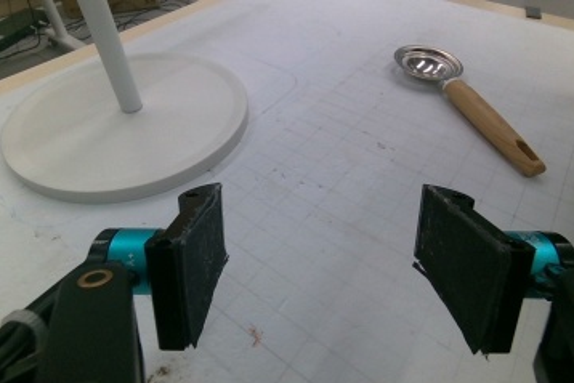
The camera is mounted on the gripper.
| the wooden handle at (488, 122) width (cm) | 2.0 |
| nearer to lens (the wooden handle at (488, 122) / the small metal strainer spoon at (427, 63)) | wooden handle |
